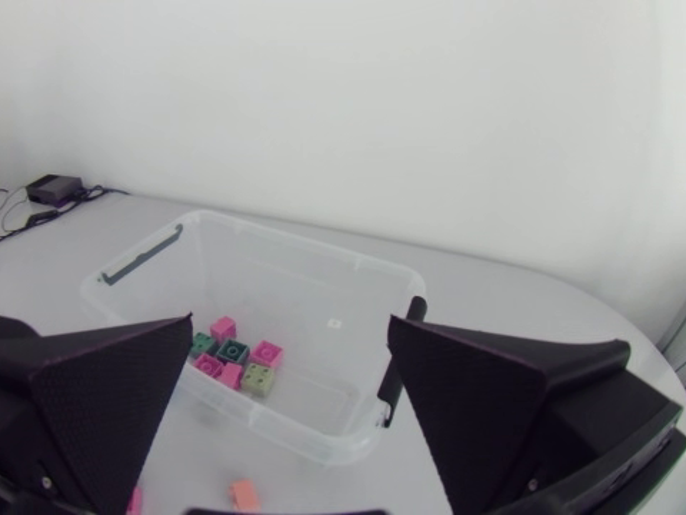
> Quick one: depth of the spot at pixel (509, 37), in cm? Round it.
42 centimeters
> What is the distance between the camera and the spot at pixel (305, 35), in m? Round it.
0.50 meters
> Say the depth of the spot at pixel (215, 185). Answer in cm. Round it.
71 centimeters
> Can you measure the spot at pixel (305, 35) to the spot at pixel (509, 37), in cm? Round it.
38 centimeters
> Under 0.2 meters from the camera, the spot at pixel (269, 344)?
No
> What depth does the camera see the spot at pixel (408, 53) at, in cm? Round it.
49 centimeters
